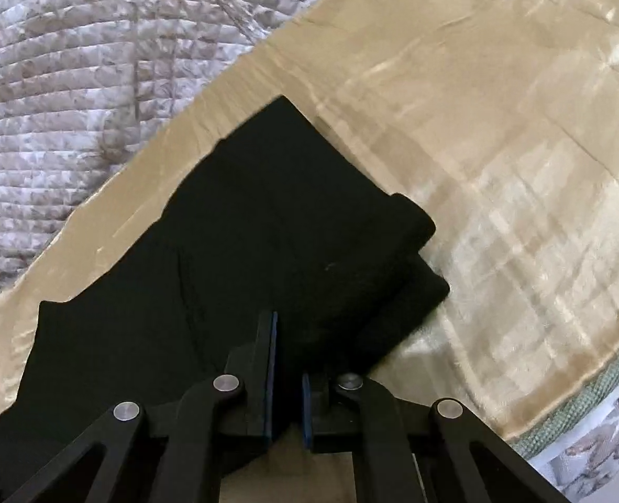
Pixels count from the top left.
Measure how far the bed near (522,138) and the surface at (158,70) are from each other. Report lengths in centimetres. Answer in a sentence.
Answer:
The surface at (158,70) lies at a distance from the bed near (522,138) of about 48.0 centimeters.
Which one's further back, the surface at (158,70) or the bed near (522,138)? Answer in a sentence.
Answer:
Of the surface at (158,70) and the bed near (522,138), the one with the larger depth is the surface at (158,70).
Estimate how far from the lens the surface at (110,227) is. Report lengths in centimetres. Answer in a sentence.
Answer:
Measured from the camera, the surface at (110,227) is 31.4 centimeters away.
Need depth of the surface at (345,241) from the camera. Report lengths in centimetres. Answer in a sentence.
Answer:
Along the camera's viewing axis, the surface at (345,241) is 12.6 centimeters out.
